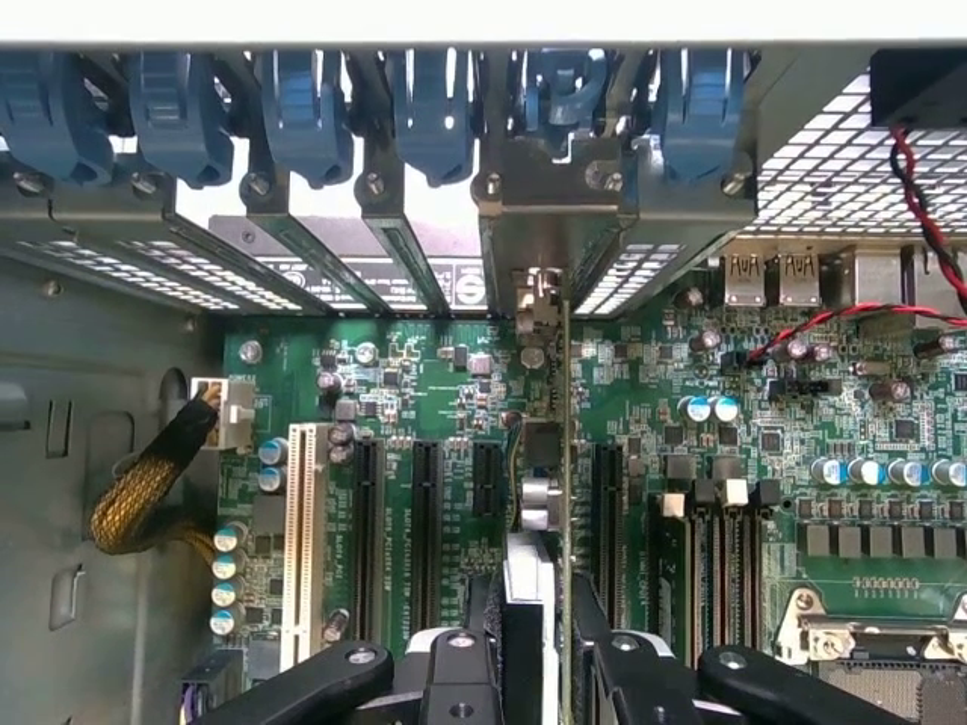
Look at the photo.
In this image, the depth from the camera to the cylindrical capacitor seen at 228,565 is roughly 20.2 centimetres.
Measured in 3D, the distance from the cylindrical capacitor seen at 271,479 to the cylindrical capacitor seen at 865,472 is 20.1 centimetres.
